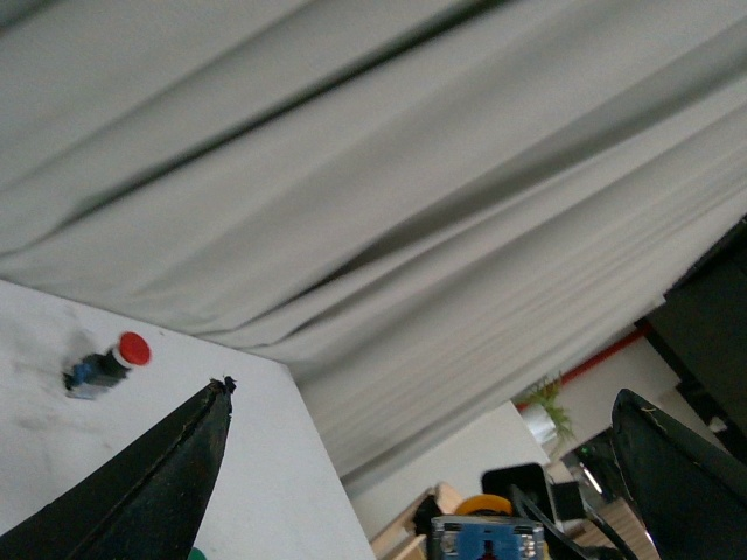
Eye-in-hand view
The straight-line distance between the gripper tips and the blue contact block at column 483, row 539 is 145 mm.
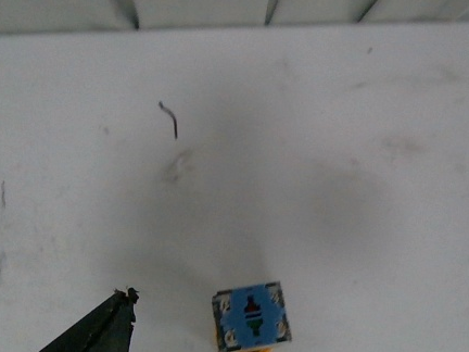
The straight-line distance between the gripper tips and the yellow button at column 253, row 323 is 113 mm.
